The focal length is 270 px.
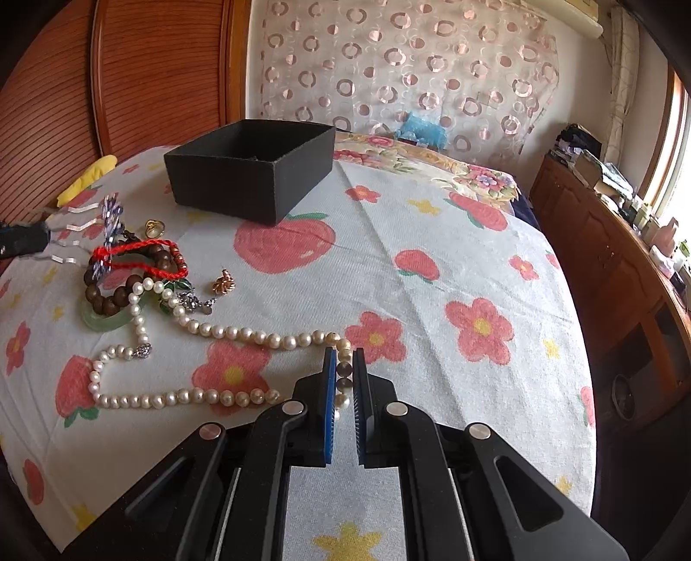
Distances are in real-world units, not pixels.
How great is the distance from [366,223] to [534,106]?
206.8 cm

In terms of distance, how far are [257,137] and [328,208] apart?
0.145m

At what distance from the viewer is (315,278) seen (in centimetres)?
17.5

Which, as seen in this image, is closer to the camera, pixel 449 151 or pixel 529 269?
pixel 529 269

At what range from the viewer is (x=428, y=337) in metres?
0.152

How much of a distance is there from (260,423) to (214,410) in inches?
2.38

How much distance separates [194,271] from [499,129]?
2.105m

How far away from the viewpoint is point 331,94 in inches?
64.10

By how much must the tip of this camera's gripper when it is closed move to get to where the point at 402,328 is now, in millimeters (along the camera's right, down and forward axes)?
(34, -14, 26)

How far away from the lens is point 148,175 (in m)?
0.273

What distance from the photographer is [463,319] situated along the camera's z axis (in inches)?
6.44

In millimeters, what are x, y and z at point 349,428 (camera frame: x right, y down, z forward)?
(2, 65, 114)

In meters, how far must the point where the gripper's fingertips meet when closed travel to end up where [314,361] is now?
0.018

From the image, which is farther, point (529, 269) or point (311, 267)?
point (529, 269)

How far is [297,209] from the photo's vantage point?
0.226 m

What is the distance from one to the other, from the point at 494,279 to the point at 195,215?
10.54 inches

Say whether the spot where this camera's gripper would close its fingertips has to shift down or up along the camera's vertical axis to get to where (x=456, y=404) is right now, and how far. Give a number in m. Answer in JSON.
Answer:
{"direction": "down", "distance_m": 0.025}

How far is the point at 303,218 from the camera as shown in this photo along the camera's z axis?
0.717 ft

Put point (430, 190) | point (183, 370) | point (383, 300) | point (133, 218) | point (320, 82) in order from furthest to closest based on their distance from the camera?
point (320, 82) > point (430, 190) > point (133, 218) > point (383, 300) > point (183, 370)

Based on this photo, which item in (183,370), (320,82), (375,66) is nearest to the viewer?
(183,370)

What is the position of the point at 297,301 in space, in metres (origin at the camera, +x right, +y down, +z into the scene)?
(-0.028, 0.006, 0.160)

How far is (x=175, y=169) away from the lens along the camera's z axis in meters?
0.189

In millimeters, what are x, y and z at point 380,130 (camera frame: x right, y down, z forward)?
(280, -1234, 1767)

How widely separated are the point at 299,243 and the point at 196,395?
13.0 cm

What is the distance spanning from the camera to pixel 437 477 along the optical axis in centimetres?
4.9

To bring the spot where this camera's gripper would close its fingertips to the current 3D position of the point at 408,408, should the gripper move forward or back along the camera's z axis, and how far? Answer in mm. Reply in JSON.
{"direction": "back", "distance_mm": 51}

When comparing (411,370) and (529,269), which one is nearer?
(411,370)
